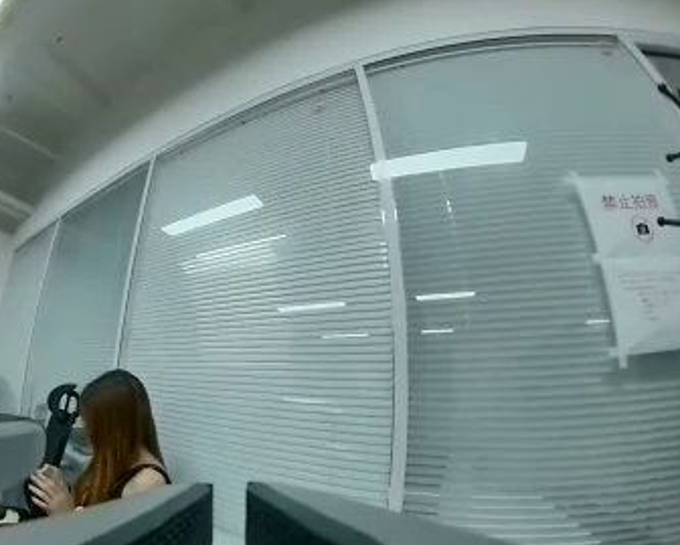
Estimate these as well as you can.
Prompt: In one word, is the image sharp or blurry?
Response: Blurry

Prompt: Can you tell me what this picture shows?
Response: It shows an indoor room with a long-haired person holding a black object at the lower left, in front of tall glass panels with blinds and some paper notices taped up at the right.

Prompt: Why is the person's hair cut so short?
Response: The person's hair isn't short; it is long and reddish-brown.

Prompt: The seated person @ (112, 438) from the point at (158, 394), distance, in cm?
Response: Measured point to point, the seated person @ (112, 438) and the point at (158, 394) are 29.7 centimeters apart.

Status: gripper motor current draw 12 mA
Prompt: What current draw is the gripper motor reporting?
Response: The gripper motor is reporting a current draw of 12 mA.

